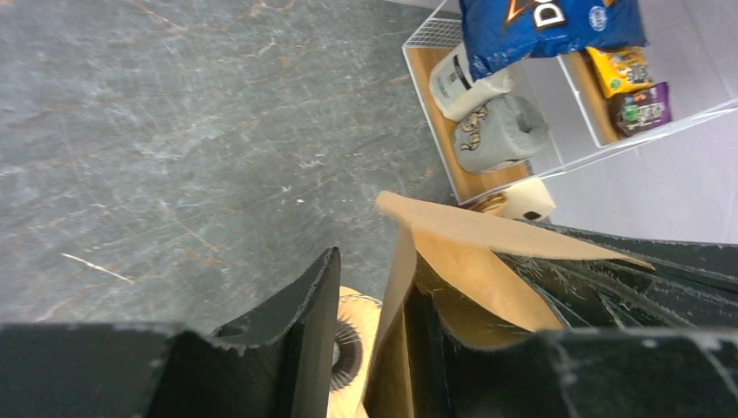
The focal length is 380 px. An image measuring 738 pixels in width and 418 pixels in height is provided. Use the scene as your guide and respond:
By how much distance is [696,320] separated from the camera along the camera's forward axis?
0.097m

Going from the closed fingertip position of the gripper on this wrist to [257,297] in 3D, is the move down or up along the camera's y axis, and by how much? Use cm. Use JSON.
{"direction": "down", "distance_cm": 8.6}

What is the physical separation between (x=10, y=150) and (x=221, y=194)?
0.201 m

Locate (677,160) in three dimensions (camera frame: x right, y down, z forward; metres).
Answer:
(0.476, -0.077, 0.585)

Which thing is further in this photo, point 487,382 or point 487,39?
point 487,39

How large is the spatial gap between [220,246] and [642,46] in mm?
625

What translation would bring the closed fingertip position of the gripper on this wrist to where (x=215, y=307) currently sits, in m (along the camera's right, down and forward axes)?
(-0.179, 0.092, 0.274)

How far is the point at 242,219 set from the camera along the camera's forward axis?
1.517 feet

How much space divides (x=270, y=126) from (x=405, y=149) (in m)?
0.219

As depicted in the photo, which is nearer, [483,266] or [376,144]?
[483,266]

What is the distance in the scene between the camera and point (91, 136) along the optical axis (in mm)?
409

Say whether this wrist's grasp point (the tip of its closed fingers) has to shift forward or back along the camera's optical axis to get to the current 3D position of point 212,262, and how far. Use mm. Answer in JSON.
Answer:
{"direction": "forward", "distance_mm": 285}

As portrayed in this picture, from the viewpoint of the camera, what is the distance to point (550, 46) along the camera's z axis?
444mm

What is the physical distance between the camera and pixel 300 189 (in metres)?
0.511

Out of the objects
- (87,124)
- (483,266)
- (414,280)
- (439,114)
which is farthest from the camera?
(439,114)

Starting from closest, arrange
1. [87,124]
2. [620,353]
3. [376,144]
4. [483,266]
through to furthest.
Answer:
[620,353]
[483,266]
[87,124]
[376,144]

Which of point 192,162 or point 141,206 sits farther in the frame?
point 192,162

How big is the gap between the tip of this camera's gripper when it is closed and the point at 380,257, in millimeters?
395

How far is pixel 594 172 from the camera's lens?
0.692 m

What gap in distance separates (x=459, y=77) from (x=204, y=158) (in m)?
0.397

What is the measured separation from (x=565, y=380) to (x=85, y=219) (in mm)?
475

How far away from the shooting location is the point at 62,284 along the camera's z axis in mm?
364

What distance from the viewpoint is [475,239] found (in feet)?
0.437

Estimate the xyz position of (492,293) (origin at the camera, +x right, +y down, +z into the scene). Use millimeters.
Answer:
(43, 31, 139)

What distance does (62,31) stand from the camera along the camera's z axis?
422 mm

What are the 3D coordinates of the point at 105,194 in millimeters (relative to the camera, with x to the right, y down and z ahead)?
(-290, -16, 401)

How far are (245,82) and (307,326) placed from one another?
0.498 metres
